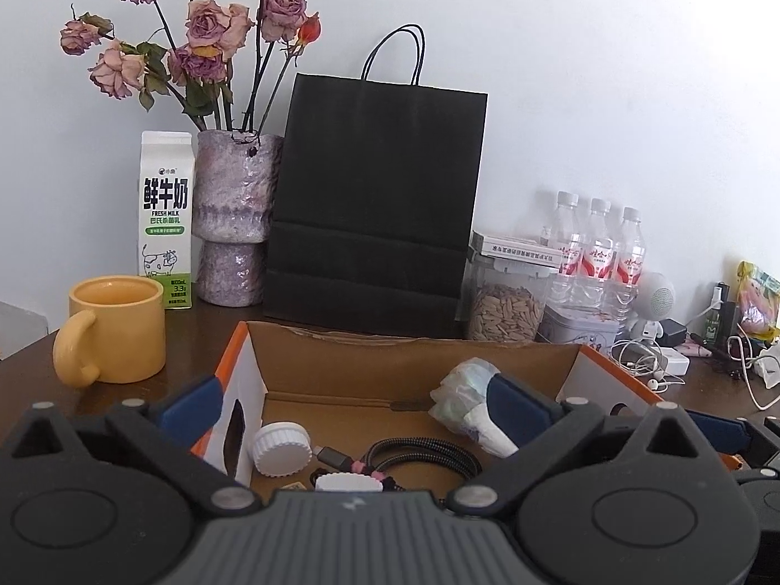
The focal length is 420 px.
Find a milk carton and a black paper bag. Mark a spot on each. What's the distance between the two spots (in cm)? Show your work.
Milk carton: at (168, 155), depth ≈ 47.1 cm
Black paper bag: at (374, 200), depth ≈ 51.2 cm
Gap across the image ≈ 26.6 cm
Depth gap = 51.2 − 47.1 = 4.1 cm
Straight-line distance = √(gap across the image² + depth gap²) = √(26.6² + 4.1²) = 26.9 cm
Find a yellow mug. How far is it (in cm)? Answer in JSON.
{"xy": [112, 339], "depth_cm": 30.8}
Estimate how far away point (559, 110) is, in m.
0.560
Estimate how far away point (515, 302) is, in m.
0.512
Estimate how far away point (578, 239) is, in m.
0.568
